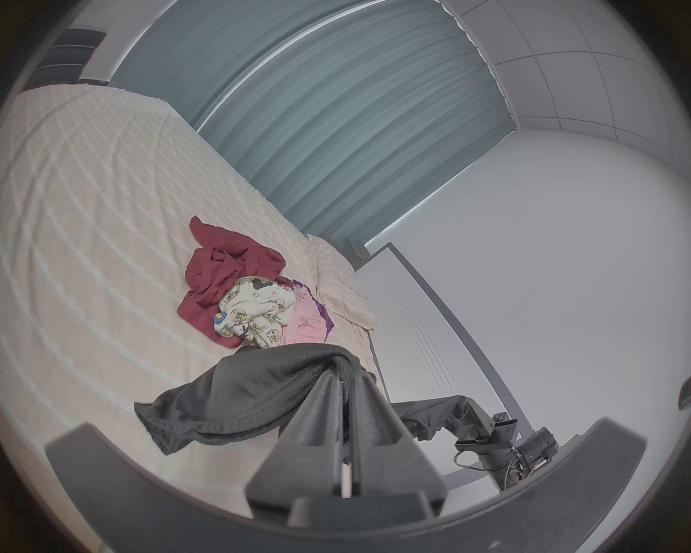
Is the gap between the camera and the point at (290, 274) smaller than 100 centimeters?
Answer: yes
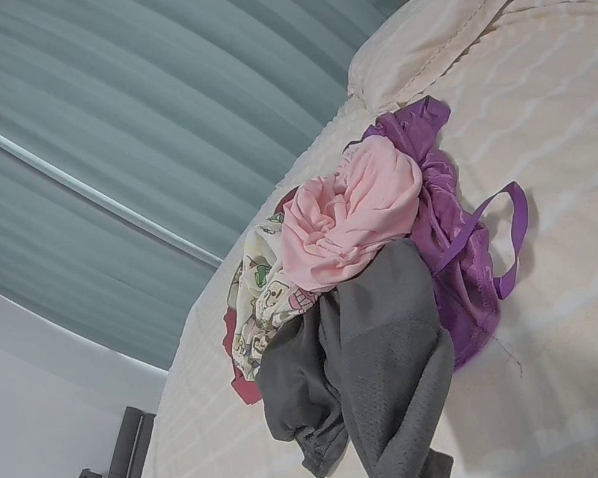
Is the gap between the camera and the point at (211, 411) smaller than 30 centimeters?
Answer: no
